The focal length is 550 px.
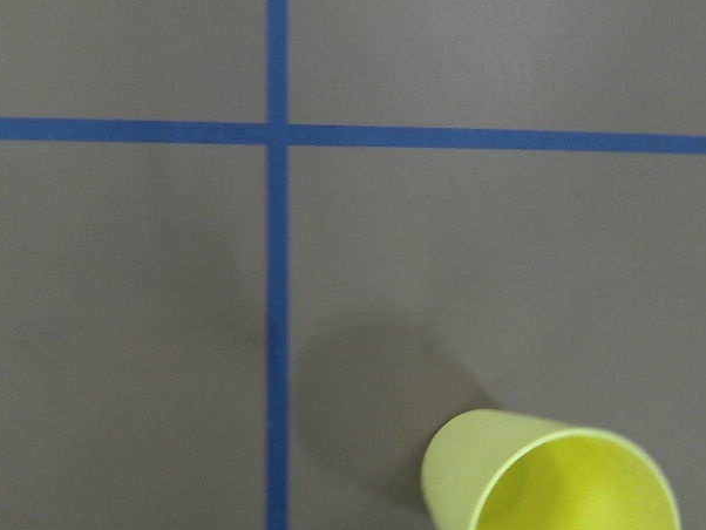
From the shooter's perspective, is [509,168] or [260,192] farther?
[509,168]

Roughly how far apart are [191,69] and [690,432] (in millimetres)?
300

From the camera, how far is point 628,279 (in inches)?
10.81

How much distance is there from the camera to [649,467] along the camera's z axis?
20.6cm

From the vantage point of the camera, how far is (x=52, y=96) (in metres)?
0.235

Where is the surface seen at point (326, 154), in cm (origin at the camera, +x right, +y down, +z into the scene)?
(-1.2, -5.2, 25.3)

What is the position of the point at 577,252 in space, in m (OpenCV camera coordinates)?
(0.111, -0.006, 0.271)

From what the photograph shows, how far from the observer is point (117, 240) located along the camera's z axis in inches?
9.28

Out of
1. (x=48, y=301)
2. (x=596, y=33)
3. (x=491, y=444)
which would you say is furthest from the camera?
(x=596, y=33)

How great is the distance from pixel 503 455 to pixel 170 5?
0.235 m

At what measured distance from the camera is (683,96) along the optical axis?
11.23 inches

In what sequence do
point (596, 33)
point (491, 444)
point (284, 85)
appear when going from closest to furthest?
point (491, 444) → point (284, 85) → point (596, 33)

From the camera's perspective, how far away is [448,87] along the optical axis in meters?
0.265

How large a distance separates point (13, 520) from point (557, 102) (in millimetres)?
309

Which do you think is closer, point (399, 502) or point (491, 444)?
point (491, 444)

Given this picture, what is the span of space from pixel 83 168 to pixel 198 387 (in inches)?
4.23

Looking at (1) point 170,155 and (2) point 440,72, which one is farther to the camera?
(2) point 440,72

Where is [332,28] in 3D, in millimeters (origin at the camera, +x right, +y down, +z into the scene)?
(-10, -112, 257)

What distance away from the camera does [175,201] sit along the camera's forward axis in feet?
0.790

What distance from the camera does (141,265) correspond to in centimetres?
23.7

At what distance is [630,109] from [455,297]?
0.135 meters

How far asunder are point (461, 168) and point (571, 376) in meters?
0.115

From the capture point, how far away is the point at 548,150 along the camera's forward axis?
0.271 m
